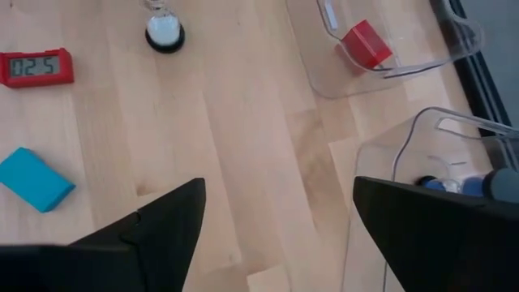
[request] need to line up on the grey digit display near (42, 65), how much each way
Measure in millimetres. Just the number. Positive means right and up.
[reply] (-243, 38)
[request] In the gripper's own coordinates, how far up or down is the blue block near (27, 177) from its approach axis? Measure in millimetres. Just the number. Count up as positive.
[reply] -63
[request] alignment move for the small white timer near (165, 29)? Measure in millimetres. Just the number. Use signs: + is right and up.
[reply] (-118, 75)
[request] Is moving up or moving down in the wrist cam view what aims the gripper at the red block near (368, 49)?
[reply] up
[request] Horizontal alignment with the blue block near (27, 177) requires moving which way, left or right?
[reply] left
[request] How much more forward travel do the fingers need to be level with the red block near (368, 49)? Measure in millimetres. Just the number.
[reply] 245
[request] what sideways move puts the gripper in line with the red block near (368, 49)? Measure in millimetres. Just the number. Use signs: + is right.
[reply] 123
